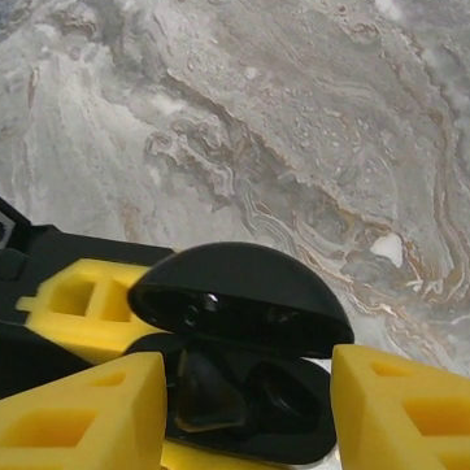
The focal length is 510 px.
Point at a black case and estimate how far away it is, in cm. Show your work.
Pixel: (240, 303)
Opposite edges: (218, 449), (253, 244)
Size in pixels = sqrt((253 - 218)^2 + (449 - 244)^2) = 208 px
Physical size ≈ 4.0 cm
Distance from the camera = focal length * physical size / size in pixels = 510 * 4.0 / 208 = 9.8 cm
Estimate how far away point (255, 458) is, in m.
0.098
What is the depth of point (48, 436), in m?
0.073
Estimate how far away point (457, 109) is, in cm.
32.5
